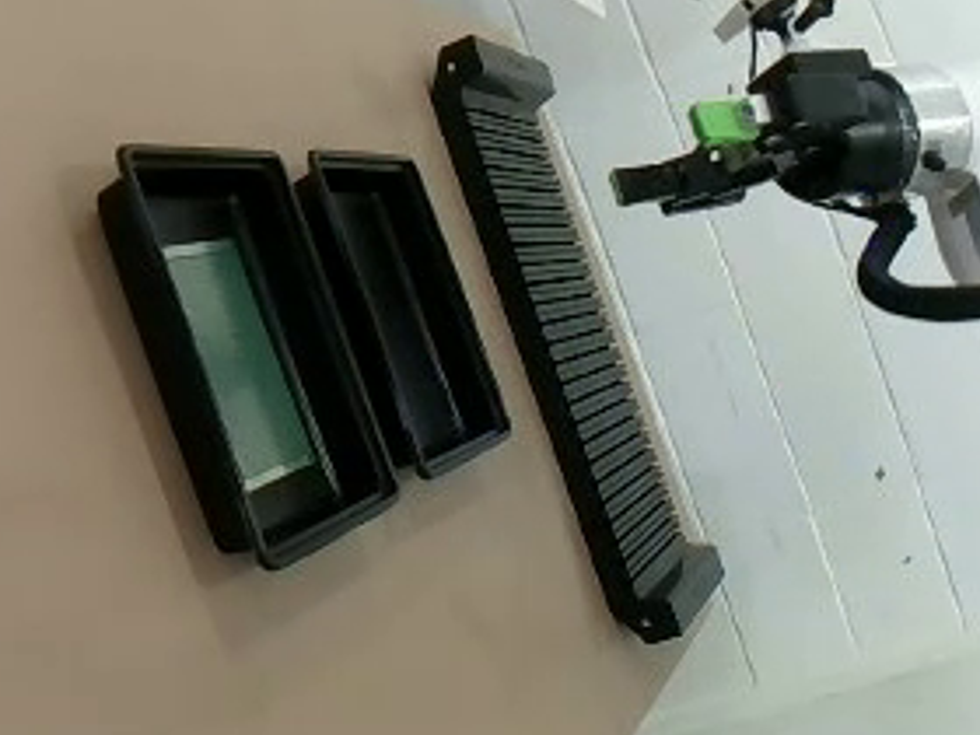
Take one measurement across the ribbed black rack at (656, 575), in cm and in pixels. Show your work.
Actual size ≈ 46.5 cm
Edge pixels: (473, 39), (680, 630)
Size in the image = √((680 − 473)² + (630 − 39)²) = 626 px
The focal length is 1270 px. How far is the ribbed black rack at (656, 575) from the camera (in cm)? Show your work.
Distance = focal length × actual size / size in the image = 1270 × 46.5 / 626 = 94.3 cm
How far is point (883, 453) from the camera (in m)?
2.046
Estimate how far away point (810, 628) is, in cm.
213.5
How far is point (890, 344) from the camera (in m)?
2.013
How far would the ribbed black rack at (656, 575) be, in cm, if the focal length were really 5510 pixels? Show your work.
Distance = focal length × actual size / size in the image = 5510 × 46.5 / 626 = 409.3 cm
